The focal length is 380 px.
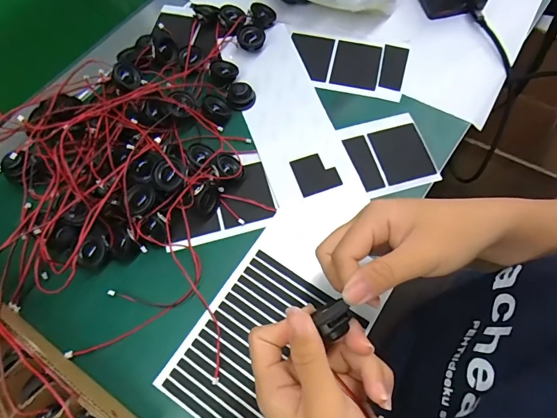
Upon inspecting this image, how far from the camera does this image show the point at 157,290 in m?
0.32

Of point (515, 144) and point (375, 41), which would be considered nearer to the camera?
point (375, 41)

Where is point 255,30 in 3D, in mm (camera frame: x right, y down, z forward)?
(-25, -193, 412)

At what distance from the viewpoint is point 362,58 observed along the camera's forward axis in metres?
0.44

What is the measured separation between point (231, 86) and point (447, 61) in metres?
0.26

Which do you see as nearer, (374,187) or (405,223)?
(405,223)

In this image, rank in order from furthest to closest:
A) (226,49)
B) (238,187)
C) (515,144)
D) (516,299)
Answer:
(515,144) > (226,49) > (238,187) > (516,299)

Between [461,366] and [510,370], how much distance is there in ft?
0.16

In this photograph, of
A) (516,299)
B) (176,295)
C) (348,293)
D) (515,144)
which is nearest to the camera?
(348,293)

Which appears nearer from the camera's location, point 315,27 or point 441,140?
point 441,140

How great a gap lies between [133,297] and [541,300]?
297mm

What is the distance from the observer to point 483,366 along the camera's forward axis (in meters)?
0.26

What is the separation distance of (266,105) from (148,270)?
0.667 feet

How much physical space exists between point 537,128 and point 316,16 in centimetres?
60.2

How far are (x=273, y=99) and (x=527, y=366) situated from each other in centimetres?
31.0

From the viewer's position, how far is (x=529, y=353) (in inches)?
8.87

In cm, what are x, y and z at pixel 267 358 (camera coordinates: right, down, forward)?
(-0.7, 8.9, 22.6)

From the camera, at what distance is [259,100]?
39.9cm

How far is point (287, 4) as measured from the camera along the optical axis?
1.445 feet

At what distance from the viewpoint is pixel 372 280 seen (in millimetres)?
220

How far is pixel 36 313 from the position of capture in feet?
1.04

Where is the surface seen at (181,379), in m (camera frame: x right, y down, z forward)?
(-0.076, 0.133, 0.297)

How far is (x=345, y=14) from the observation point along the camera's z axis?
1.378 ft
